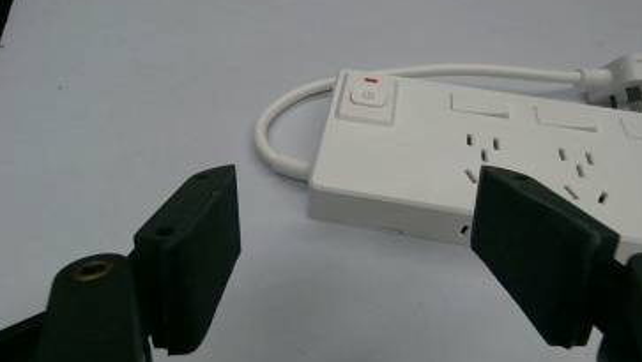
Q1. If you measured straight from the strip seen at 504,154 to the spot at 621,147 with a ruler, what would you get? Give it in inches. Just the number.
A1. 2.4

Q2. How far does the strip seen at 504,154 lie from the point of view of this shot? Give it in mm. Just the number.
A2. 178

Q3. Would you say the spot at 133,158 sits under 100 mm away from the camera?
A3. No.

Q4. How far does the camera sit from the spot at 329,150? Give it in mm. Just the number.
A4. 178

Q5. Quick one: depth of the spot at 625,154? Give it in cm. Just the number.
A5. 18.0

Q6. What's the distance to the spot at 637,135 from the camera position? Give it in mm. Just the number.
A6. 187

